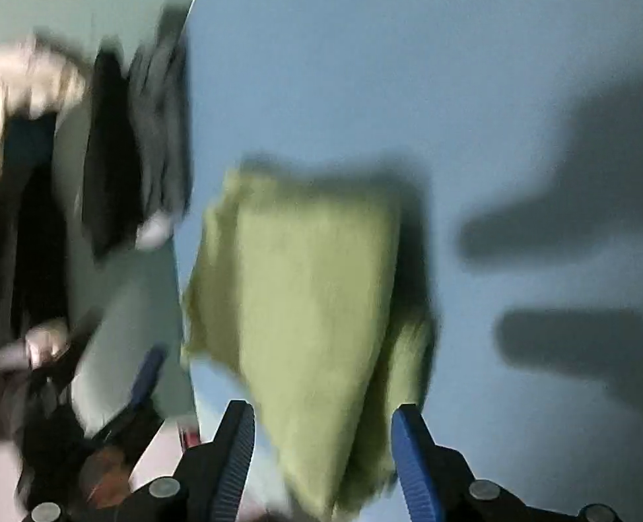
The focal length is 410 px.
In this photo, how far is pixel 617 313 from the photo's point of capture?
0.281ft

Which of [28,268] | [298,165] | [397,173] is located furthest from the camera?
[28,268]

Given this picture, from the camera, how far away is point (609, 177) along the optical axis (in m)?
0.085

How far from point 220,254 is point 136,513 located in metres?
0.245

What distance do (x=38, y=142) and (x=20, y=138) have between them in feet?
0.137

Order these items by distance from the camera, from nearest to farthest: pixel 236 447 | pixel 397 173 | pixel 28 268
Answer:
pixel 236 447 < pixel 397 173 < pixel 28 268

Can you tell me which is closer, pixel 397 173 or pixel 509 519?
pixel 509 519

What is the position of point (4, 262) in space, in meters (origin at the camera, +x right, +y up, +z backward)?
(-0.440, 0.008, -0.441)

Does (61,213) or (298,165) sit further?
(61,213)

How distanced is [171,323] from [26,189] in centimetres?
32.8

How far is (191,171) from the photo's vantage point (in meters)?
0.456

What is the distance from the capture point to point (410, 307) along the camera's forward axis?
0.523ft

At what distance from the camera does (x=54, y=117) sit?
1.896 feet

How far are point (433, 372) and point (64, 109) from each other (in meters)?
0.699

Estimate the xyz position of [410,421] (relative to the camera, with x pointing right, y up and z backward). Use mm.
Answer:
(23, -41, -97)

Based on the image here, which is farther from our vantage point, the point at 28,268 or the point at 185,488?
the point at 28,268

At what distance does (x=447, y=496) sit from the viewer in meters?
0.068

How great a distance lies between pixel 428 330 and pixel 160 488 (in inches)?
4.49

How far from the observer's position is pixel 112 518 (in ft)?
0.198

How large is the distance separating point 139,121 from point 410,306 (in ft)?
1.403

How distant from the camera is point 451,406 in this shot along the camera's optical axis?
144 millimetres

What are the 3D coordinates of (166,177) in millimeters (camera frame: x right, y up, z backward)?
(-182, 100, -448)

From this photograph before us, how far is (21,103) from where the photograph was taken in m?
0.558
